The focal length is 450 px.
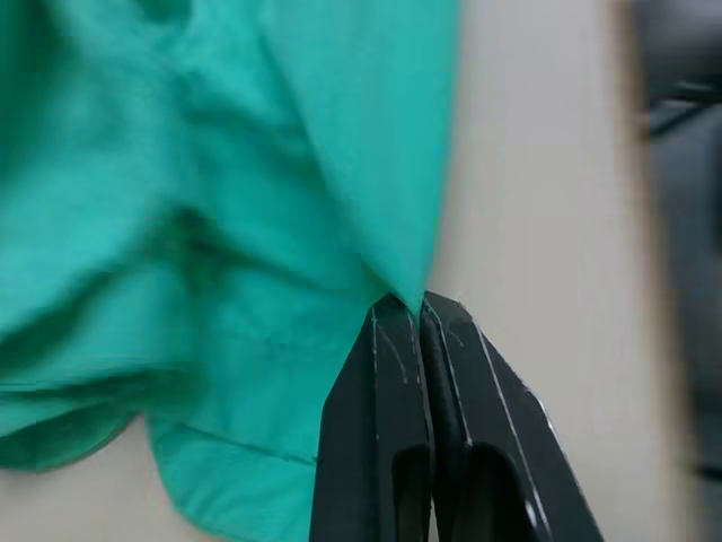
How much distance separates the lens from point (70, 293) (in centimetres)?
11.6

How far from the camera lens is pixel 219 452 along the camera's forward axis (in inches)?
4.39

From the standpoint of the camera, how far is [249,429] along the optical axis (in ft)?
0.361

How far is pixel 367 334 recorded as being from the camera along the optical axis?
73 millimetres

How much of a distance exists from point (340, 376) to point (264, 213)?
6.6cm

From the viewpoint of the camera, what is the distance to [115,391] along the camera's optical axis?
0.116 m

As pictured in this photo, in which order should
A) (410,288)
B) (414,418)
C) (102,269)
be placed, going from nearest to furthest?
(414,418)
(410,288)
(102,269)

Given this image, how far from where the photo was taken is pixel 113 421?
124mm

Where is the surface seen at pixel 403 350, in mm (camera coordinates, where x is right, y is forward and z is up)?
(7, 69, -13)

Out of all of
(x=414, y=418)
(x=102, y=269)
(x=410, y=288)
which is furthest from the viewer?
(x=102, y=269)

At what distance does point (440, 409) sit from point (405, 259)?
0.036 meters

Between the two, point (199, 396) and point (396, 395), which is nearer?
point (396, 395)

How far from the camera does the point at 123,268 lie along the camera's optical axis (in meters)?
0.119

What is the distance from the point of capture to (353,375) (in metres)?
0.067

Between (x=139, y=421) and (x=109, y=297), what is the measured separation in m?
0.037

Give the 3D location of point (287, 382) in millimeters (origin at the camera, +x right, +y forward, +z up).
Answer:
(-18, 112, -28)

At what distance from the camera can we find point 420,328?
3.00 inches

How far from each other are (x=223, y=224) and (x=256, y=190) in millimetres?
13

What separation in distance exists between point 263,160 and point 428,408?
0.288 ft

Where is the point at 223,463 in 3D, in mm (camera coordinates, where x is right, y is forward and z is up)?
(-34, 111, -49)

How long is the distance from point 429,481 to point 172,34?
14.5 centimetres

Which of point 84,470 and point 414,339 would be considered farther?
point 84,470

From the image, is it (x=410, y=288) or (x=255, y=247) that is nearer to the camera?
(x=410, y=288)
